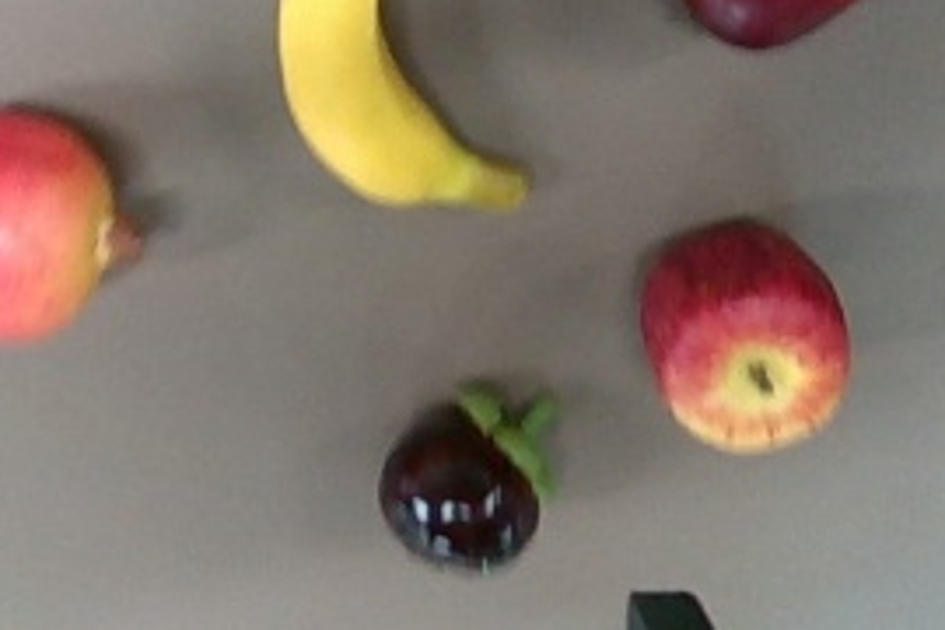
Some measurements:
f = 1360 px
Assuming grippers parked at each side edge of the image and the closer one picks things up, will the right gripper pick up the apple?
Yes.
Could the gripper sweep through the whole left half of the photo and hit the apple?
No.
